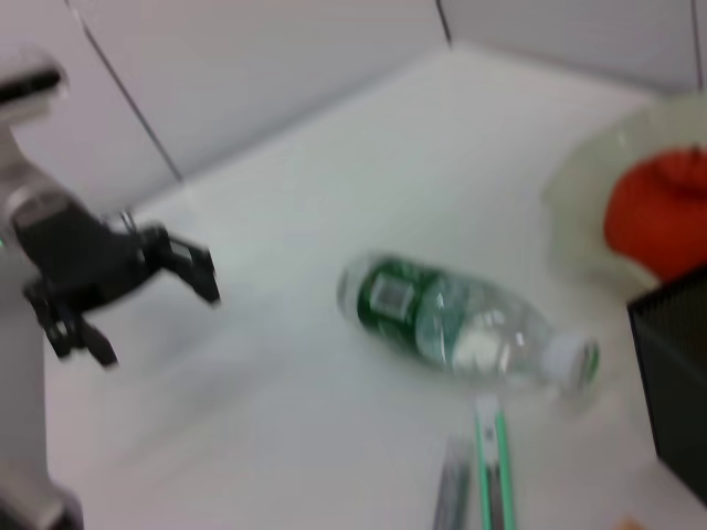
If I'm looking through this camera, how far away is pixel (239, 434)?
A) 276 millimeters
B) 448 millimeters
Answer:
B)
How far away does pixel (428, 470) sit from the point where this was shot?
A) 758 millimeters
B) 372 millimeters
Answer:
B)
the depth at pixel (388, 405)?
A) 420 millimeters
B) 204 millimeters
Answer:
A)
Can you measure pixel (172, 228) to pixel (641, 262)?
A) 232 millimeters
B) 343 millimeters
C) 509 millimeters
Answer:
C)
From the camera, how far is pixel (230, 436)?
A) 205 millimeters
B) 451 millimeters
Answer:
B)
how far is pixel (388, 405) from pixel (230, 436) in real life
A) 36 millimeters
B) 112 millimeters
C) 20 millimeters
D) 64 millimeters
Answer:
B)
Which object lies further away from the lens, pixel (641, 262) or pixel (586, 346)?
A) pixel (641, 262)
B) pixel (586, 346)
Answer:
A)
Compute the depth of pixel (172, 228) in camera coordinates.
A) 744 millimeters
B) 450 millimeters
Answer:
A)
